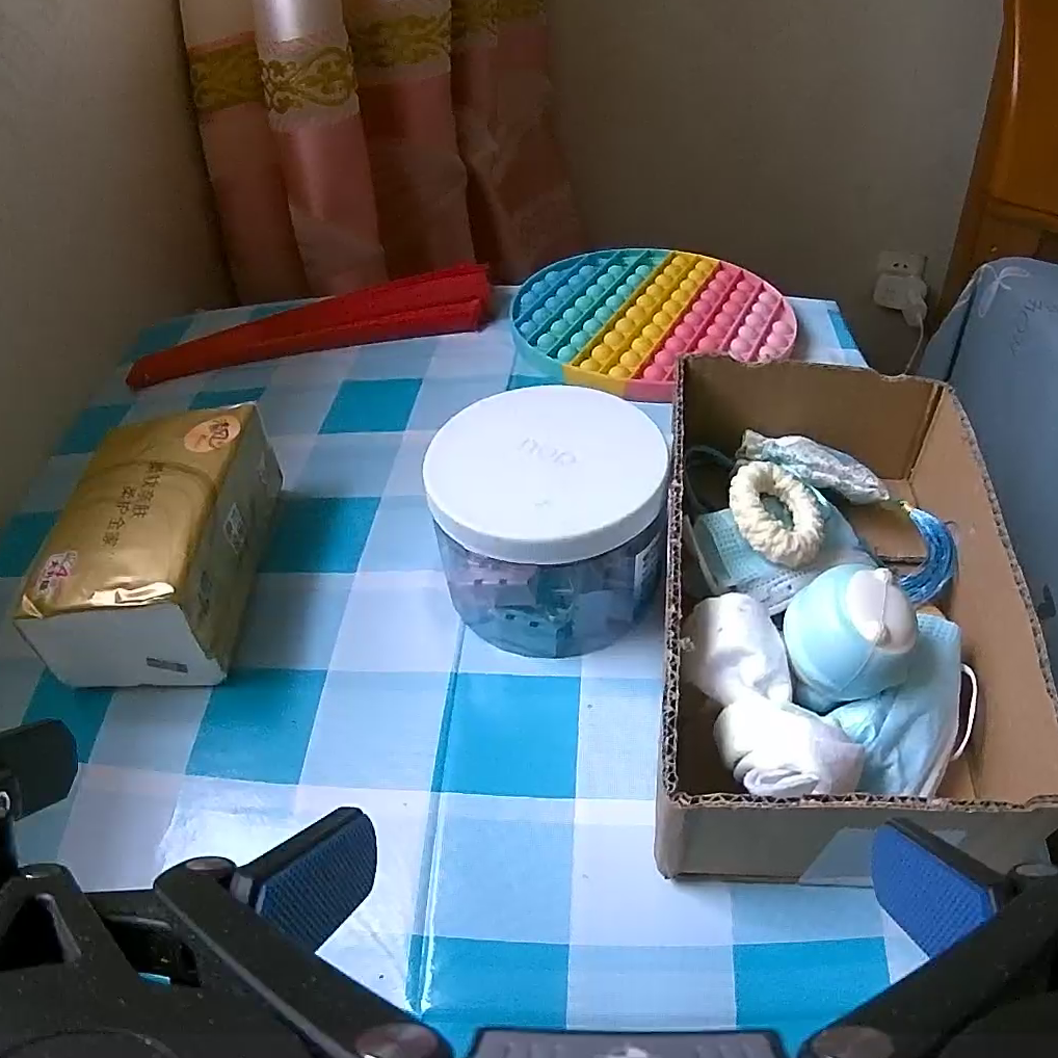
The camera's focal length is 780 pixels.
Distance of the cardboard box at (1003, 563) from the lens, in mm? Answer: 272
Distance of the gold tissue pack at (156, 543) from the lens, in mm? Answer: 275
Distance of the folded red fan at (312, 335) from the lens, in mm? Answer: 461
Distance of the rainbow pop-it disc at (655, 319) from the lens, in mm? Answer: 478
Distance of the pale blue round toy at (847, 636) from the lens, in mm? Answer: 242
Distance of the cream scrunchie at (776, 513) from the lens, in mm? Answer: 318
